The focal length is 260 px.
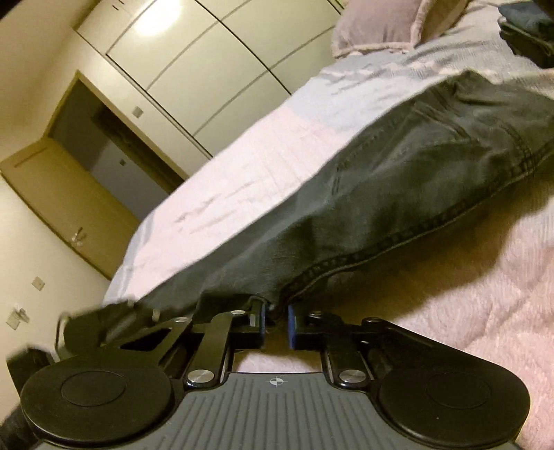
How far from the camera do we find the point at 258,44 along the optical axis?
151.4 centimetres

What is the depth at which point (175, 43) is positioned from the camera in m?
1.435

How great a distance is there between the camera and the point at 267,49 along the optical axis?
1.545 meters

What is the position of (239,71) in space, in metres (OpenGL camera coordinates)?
(-0.316, 1.298, -1.636)

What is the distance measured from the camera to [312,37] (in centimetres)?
149.2

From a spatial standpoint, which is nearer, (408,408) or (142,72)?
(408,408)

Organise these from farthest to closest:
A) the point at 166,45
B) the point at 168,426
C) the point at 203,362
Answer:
the point at 166,45, the point at 203,362, the point at 168,426

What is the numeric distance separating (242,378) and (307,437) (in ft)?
0.081

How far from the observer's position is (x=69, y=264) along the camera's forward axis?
155.8 cm

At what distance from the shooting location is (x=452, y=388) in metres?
0.046

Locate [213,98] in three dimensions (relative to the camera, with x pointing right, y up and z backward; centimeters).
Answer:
(-52.6, 112.5, -174.5)

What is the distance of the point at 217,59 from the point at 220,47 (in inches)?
4.16

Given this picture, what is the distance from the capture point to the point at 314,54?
157.2 centimetres

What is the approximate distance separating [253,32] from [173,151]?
119.3 cm

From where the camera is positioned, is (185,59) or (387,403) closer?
(387,403)

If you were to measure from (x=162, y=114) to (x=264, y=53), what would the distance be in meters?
0.958

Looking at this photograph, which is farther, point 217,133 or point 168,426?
point 217,133

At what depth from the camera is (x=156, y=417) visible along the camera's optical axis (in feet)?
0.136

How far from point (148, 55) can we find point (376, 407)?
2353 mm

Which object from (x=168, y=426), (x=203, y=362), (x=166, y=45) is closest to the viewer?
(x=168, y=426)

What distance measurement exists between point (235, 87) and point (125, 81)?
3.243 ft

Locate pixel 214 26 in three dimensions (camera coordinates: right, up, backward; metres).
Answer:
(-0.502, 1.637, -1.393)

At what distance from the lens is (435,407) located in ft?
0.138
